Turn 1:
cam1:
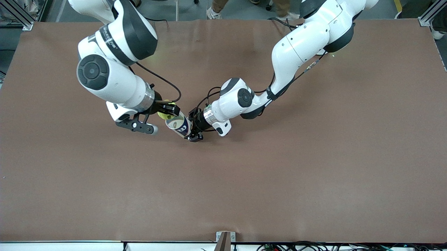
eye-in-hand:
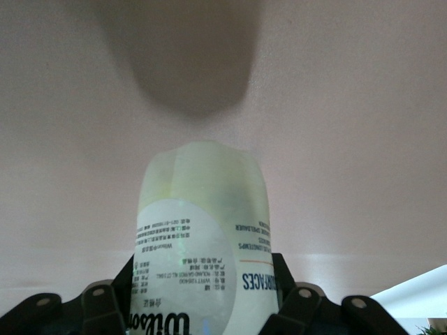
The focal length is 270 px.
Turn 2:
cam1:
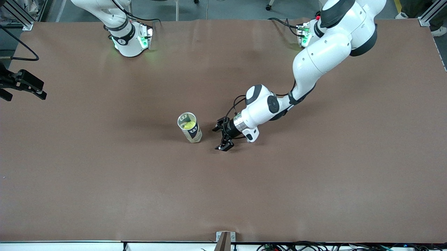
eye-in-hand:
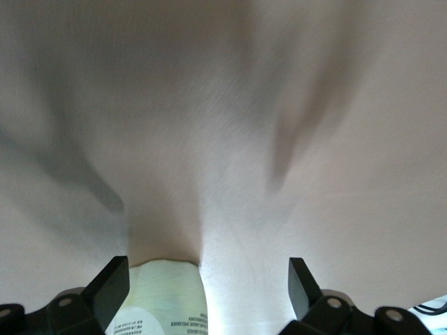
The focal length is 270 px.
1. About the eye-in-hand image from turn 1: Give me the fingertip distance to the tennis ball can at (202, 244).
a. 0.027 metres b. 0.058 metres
b
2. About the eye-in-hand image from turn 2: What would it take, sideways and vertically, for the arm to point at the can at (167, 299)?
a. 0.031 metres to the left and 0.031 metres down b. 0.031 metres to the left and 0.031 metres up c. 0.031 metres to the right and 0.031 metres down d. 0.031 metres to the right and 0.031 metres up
a
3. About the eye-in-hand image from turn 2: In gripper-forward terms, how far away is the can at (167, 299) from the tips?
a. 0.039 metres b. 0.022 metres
b
